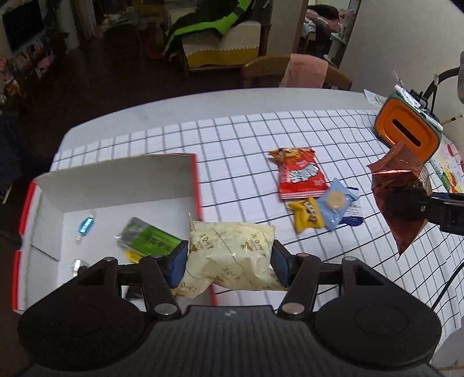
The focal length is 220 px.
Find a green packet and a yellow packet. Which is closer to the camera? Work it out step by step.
Green packet: at (139, 236), depth ≈ 29.2 cm
Yellow packet: at (308, 216), depth ≈ 33.7 cm
Compare the depths: 29.2 < 33.7
Closer to the camera: green packet
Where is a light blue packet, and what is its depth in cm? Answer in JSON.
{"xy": [332, 216], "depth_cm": 34.2}
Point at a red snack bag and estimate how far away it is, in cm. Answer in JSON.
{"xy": [302, 178], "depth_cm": 36.7}
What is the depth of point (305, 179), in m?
0.367
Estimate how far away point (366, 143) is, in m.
0.476
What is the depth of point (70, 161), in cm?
39.5
